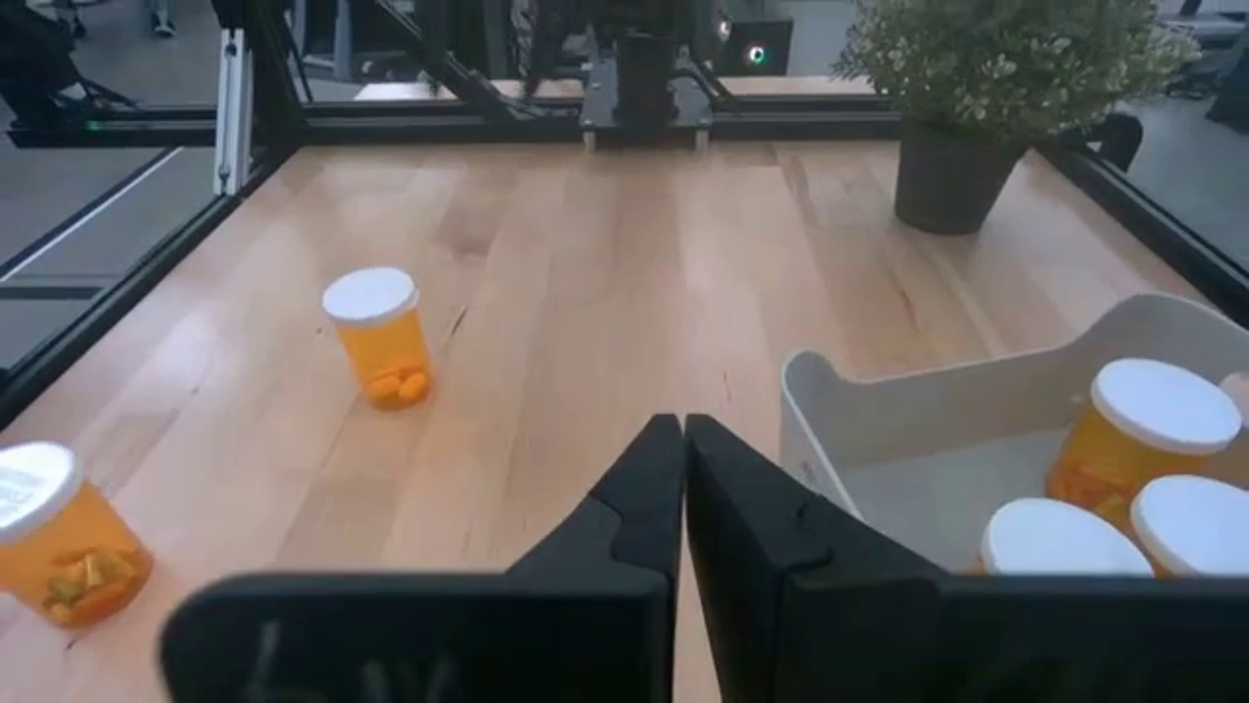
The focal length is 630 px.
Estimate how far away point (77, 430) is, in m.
0.34
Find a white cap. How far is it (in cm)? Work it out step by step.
Position in the image: (1047, 537)
Edges: (984, 537), (1125, 537)
Size in pixels = 1125 - 984 = 141 px
Actual size ~ 4.3 cm
Depth = focal length * actual size / size in pixels = 630 * 4.3 / 141 = 19.2 cm
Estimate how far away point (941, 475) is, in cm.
30.0
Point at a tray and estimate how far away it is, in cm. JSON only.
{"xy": [922, 448], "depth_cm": 30.7}
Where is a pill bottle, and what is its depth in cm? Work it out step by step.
Position in the image: (371, 299)
Edges: (357, 269), (418, 401)
Size in pixels = sqrt((418 - 357)**2 + (401 - 269)**2) = 145 px
Actual size ~ 7.6 cm
Depth = focal length * actual size / size in pixels = 630 * 7.6 / 145 = 33.0 cm
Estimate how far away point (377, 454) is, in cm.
31.8
